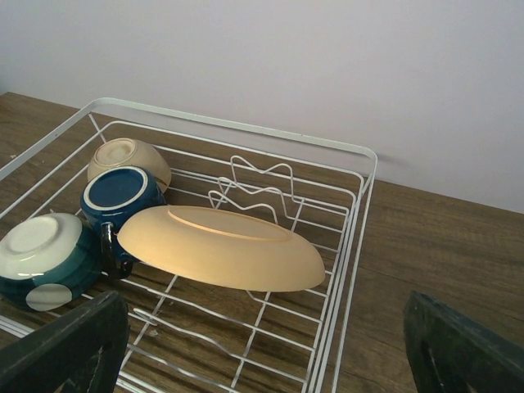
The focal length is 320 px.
Relative to the gripper, is the dish rack at pixel (293, 192) on the right or the left in this photo?
A: left B: right

B

Which way should someone move the dark blue mug at pixel (120, 191) so it appears centred left-to-right in the photo, with the camera unchanged?
A: left B: right

B

